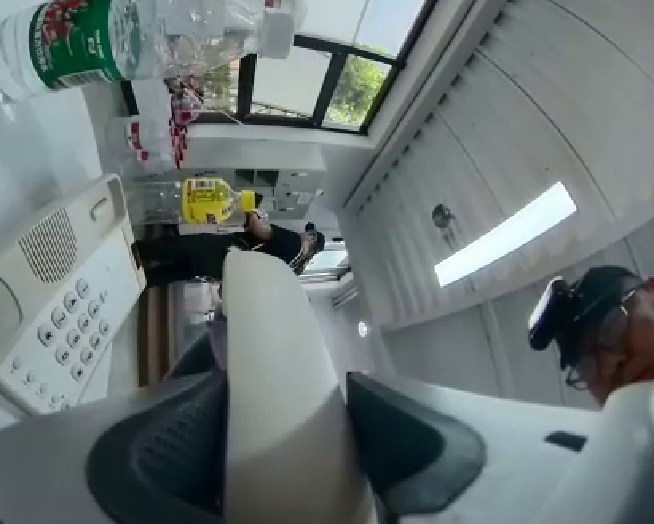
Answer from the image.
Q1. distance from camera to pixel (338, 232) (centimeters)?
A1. 465.1

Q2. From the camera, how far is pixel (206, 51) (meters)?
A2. 0.107

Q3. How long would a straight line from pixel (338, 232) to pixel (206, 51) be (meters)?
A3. 4.576

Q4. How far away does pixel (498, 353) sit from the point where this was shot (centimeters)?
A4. 183.3

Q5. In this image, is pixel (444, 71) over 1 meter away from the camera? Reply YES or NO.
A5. YES.

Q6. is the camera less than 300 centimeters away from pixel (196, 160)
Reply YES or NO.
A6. YES.

